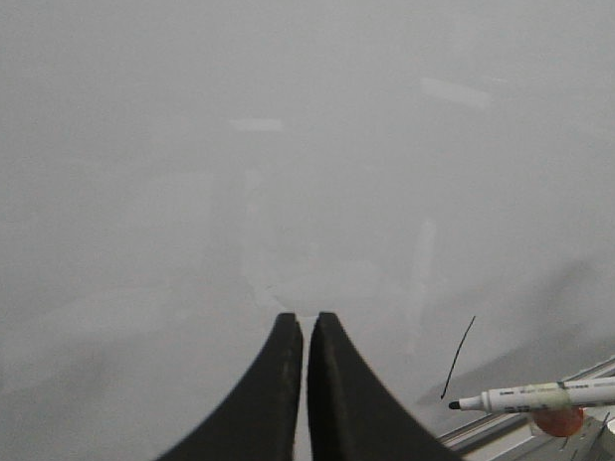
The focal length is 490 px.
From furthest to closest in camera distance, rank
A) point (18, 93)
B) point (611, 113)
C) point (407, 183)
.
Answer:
point (611, 113)
point (407, 183)
point (18, 93)

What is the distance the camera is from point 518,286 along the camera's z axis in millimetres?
342

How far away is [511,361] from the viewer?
382 millimetres

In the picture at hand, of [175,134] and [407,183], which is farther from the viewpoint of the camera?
[407,183]

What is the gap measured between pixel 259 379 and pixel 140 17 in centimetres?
12.5

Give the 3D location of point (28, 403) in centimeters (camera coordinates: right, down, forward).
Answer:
(-10.5, 6.5, 19.0)

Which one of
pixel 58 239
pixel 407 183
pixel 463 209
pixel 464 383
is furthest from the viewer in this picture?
pixel 464 383

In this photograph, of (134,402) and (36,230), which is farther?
(134,402)

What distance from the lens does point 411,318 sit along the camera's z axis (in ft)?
0.960

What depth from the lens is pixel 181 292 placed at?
0.668 feet

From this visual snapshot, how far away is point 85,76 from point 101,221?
5.0 cm

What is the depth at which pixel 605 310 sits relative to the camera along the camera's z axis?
1.444 ft

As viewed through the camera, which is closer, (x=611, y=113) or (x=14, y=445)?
(x=14, y=445)

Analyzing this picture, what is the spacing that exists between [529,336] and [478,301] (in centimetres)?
9.0

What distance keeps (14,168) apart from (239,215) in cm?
8.0

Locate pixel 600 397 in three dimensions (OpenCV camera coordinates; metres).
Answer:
(0.165, 0.094, 0.283)

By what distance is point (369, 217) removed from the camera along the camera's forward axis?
0.240 m

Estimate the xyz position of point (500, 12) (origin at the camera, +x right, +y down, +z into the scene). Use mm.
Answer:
(92, -105, 233)

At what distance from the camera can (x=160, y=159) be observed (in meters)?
0.176

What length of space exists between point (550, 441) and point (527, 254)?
270mm

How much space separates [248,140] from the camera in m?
0.190

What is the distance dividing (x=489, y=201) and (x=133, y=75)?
0.681ft

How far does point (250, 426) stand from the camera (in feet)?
0.232
